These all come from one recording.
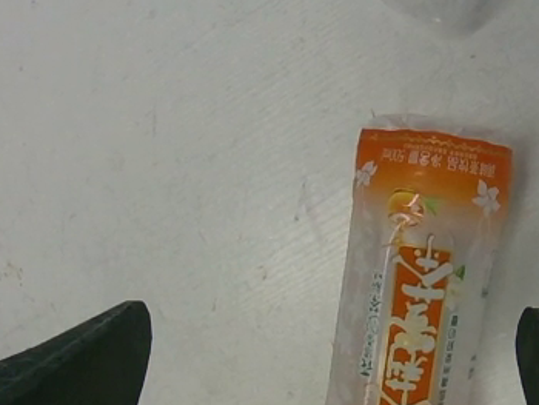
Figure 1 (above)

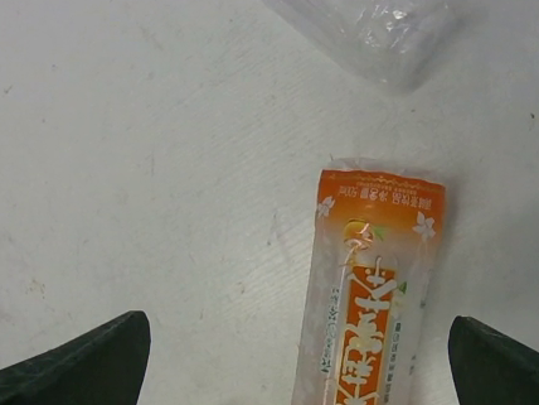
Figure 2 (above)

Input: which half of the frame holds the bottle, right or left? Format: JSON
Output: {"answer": "right"}
